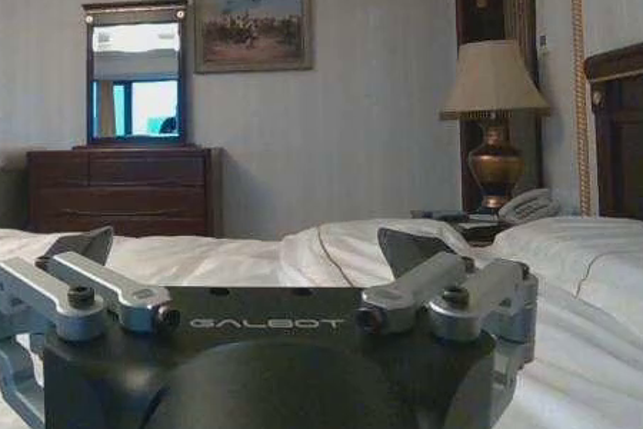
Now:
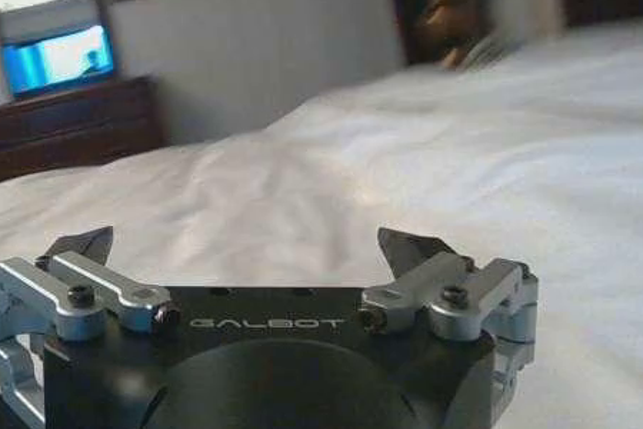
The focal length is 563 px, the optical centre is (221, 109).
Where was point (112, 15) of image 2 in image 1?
[192, 85]
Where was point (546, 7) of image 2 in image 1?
[591, 177]
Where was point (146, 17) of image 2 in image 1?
[222, 93]
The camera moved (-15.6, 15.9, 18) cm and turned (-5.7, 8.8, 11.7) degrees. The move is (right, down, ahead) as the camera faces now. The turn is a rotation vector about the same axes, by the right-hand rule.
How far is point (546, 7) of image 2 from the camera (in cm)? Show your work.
Same point in image 1: (591, 177)
Lens distortion: small
Corrected for the turn = (591, 177) rotated by (5.7, -8.8, -11.7) degrees = (478, 56)
Parallax in x = 478 - 546 = -68 px
Pixels from centre = 478 - 221 = 257 px
Depth = (focal length * move right - pixels from centre * move ahead) / parallax = (563 * (-15.6) - 257 * 18) / (-68) = (-8782.8 - 4626) / (-68) = -13408.8 / (-68) = 197.2 cm
